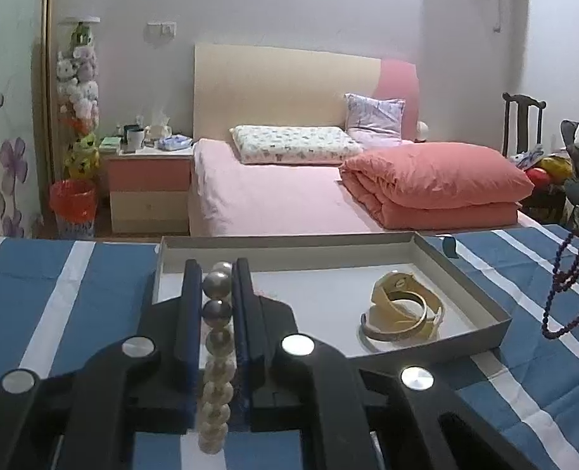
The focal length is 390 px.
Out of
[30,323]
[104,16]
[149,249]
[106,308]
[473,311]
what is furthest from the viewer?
[104,16]

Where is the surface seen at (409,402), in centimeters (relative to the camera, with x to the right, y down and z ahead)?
(2.4, 3.2, 6.7)

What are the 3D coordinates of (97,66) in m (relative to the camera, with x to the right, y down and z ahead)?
(-1.074, -0.946, 1.869)

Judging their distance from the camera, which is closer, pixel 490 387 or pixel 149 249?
pixel 490 387

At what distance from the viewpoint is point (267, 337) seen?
3.56 inches

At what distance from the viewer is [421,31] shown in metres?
2.341

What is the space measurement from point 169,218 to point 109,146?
50.4cm

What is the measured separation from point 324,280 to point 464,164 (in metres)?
1.167

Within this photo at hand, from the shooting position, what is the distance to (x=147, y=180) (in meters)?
1.897

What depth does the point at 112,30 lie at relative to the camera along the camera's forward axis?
1.807 m

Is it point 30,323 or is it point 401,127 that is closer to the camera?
point 30,323

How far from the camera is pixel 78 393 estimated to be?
0.196ft

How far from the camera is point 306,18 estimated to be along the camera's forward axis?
6.889ft

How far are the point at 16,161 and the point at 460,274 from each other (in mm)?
1856

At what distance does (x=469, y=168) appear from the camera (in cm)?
136.0

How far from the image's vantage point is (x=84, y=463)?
4.6 cm

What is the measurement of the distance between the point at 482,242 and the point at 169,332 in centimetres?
59.8

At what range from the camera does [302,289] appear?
16.58 inches

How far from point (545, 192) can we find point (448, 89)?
1.063 meters

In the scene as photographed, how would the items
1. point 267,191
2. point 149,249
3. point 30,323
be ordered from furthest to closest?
point 267,191 > point 149,249 > point 30,323

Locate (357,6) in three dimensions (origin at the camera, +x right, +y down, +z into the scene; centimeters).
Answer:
(49.2, -141.4, 215.3)

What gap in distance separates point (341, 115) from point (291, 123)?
1.076 feet

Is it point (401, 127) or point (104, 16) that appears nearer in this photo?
point (104, 16)
